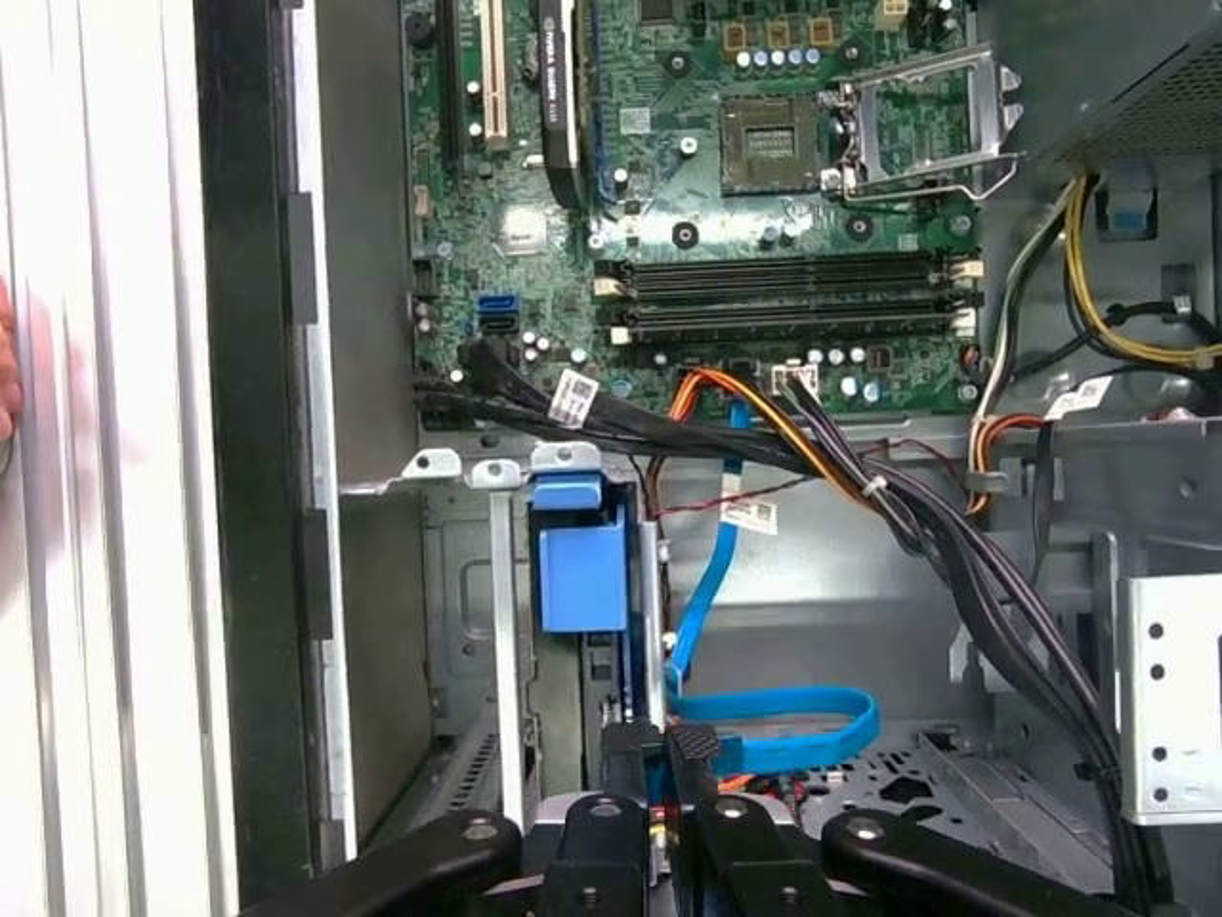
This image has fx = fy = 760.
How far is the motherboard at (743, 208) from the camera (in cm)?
33.1
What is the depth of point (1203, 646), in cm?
18.2
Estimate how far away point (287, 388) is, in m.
0.180
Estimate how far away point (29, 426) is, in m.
0.361
